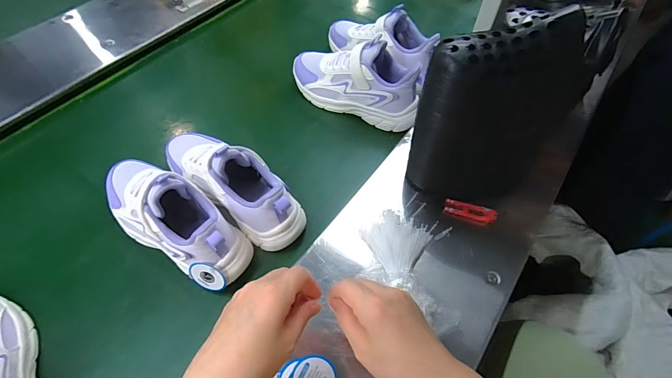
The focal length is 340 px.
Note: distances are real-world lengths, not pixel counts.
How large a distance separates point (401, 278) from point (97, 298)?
1.291 feet

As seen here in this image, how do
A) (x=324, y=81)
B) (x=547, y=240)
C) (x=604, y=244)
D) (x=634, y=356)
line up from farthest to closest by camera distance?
(x=547, y=240) → (x=604, y=244) → (x=634, y=356) → (x=324, y=81)

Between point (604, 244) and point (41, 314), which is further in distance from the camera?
point (604, 244)

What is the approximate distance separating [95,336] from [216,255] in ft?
0.596

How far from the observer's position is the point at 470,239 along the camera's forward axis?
456 millimetres

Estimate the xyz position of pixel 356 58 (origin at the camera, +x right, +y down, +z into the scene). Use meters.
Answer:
(0.032, -0.210, 0.547)

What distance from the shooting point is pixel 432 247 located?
44.9cm

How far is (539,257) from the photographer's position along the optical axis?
1022 millimetres

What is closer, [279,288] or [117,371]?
[279,288]

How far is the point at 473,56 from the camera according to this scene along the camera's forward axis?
0.358 m

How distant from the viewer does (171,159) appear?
0.520 meters

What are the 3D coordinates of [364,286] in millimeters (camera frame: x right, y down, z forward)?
(24, 85, 297)

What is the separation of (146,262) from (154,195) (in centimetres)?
13.8

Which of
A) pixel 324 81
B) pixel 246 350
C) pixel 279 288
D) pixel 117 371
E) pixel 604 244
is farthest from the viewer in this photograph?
pixel 604 244

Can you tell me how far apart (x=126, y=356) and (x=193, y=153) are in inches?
10.66

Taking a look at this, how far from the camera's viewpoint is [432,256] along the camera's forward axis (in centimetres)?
44.3

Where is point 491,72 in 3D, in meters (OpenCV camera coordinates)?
(0.162, -0.121, 0.354)

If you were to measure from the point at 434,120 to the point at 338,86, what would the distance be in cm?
22.8

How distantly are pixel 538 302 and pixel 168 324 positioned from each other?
87.0 centimetres

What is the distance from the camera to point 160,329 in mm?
430

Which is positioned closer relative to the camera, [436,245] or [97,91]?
[436,245]

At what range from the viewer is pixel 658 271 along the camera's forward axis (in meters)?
0.896

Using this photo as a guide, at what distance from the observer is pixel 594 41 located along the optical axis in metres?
0.398
